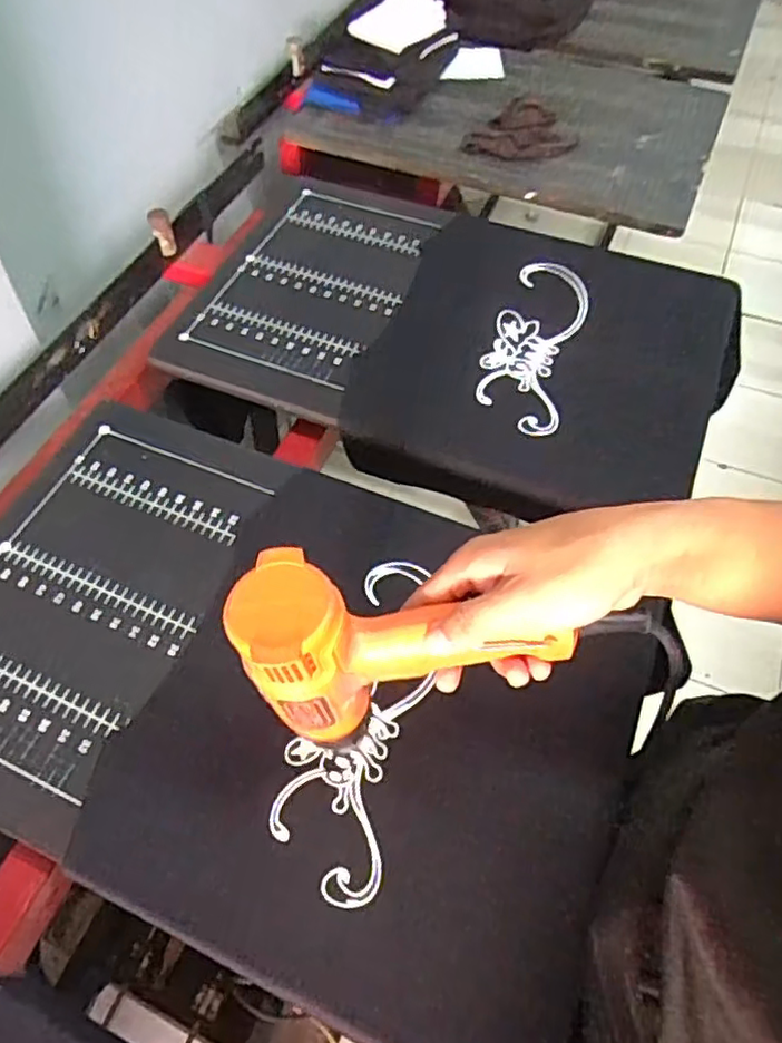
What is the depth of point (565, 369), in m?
0.80
